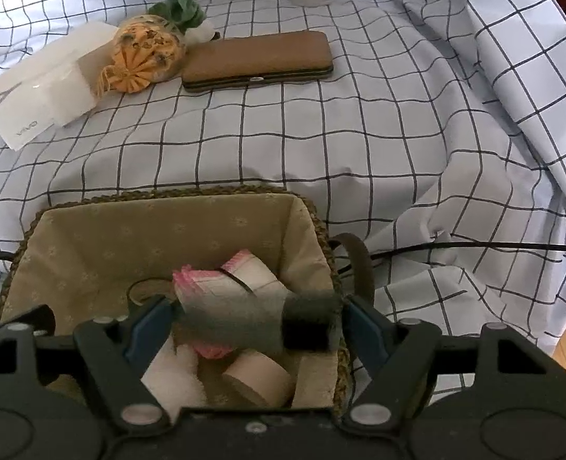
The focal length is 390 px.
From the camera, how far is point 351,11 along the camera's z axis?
0.443 metres

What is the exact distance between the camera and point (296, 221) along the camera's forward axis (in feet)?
0.948

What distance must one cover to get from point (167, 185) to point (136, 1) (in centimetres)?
39.5

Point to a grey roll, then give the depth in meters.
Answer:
[238,320], 0.129 meters

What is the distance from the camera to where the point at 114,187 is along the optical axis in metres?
0.298

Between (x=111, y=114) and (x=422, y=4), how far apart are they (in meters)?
0.377

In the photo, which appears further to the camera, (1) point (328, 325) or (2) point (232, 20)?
(2) point (232, 20)

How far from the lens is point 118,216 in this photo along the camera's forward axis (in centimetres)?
29.3

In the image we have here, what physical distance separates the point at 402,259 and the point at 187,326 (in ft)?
0.682

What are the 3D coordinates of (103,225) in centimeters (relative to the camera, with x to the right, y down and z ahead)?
(-14.5, -0.3, 29.6)

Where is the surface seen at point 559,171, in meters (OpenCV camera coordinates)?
(0.214, -0.042, 0.244)

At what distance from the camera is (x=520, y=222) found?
0.283 m

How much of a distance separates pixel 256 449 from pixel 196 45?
16.59 inches

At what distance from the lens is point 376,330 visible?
0.099 metres

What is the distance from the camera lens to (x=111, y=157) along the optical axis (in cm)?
30.1

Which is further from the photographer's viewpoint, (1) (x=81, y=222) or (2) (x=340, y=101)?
(2) (x=340, y=101)

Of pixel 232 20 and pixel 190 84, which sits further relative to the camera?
pixel 232 20

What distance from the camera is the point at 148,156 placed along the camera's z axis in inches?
12.03
